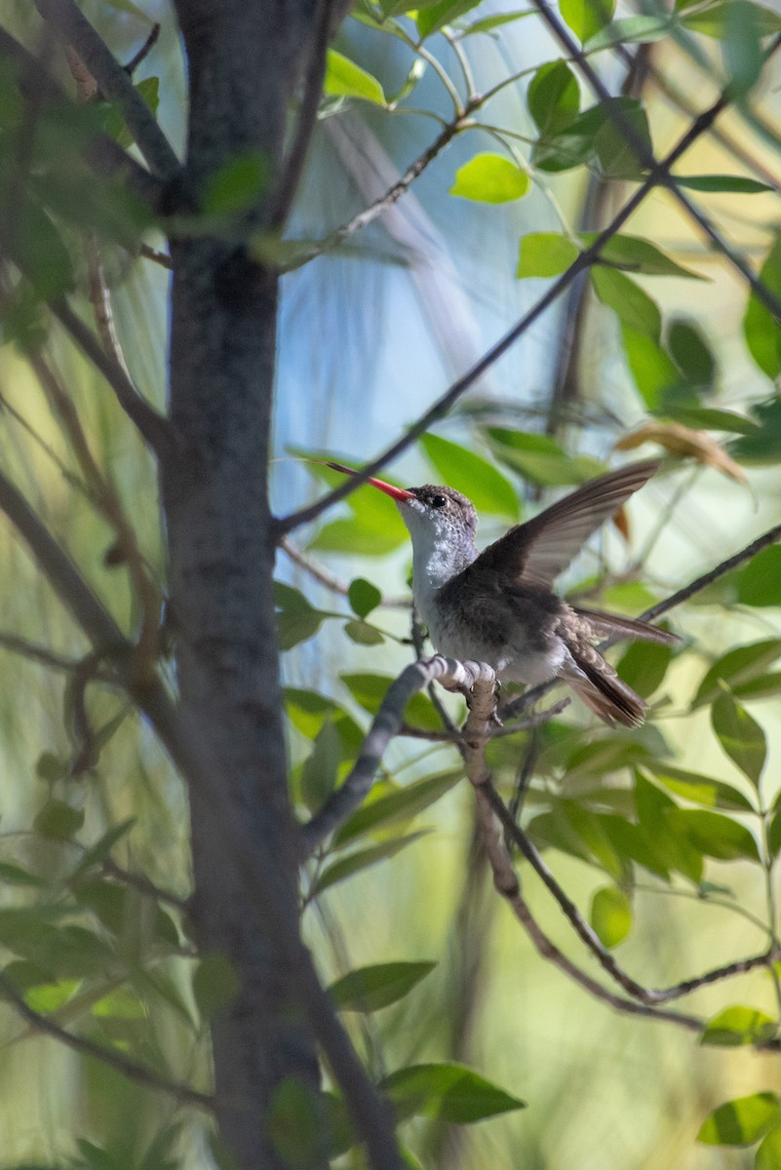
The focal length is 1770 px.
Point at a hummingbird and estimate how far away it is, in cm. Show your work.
Location: (521, 589)
Opposite edges: (329, 464), (646, 703)
Span in pixels = √((646 − 329)² + (703 − 464)²) = 397 px
True span ≈ 10.0 cm
Distance = focal length × true span ÷ span in pixels = 1770 × 10.0 ÷ 397 = 44.6 cm
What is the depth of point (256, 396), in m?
0.29
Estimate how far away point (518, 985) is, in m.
0.57
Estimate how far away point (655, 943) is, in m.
0.52
